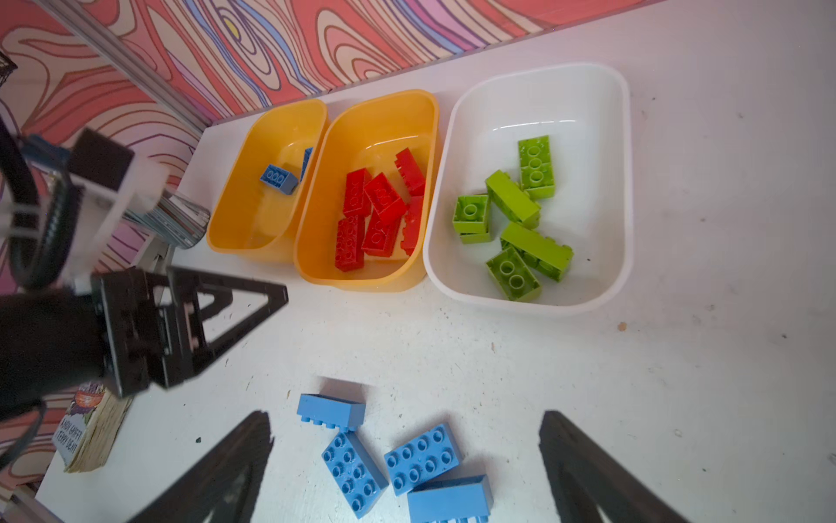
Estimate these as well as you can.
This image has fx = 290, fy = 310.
Query: How far off is the blue brick near (428,456) from whoever took this picture? I need it in centimetres. Answer in JSON.
Result: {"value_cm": 25.7}
Query: How far off is the red lego near (387,202) from whoever took this picture? I need it in centimetres. Answer in JSON.
Result: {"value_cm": 33.5}
Query: How far off is the yellow tray near (393,122) from whoever took this picture? I need it in centimetres. Answer in JSON.
Result: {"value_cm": 41.4}
Query: How far off is the white container near (567,102) from whoever took this picture? I need it in centimetres. Answer in JSON.
Result: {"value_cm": 32.5}
Query: How far off is the light-blue plastic brick near (320,409) from whoever took this picture? I need it in centimetres. Answer in JSON.
Result: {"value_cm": 29.8}
Query: Need to know how long the blue brick near (428,456) is before moving on. I need it in centimetres. Answer in JSON.
Result: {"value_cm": 6.7}
Query: dist the light-blue plastic brick near (320,409) to the white container near (567,102)? I need it in centimetres. Answer in JSON.
Result: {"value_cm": 40.6}
